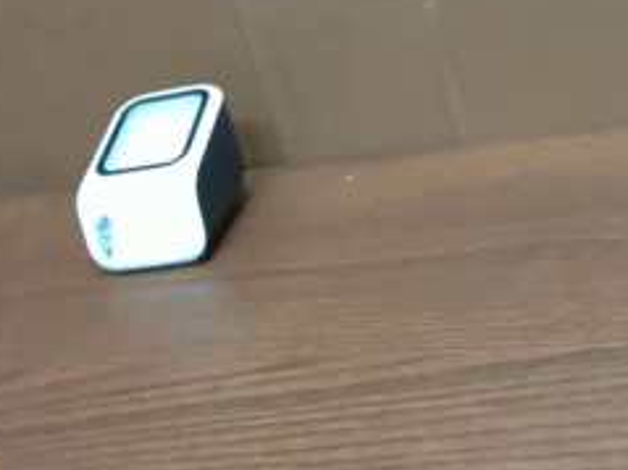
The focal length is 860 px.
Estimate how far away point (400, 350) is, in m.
0.439
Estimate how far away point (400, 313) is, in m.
0.470
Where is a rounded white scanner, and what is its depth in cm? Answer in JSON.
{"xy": [164, 177], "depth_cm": 56.5}
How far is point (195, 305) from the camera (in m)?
0.529
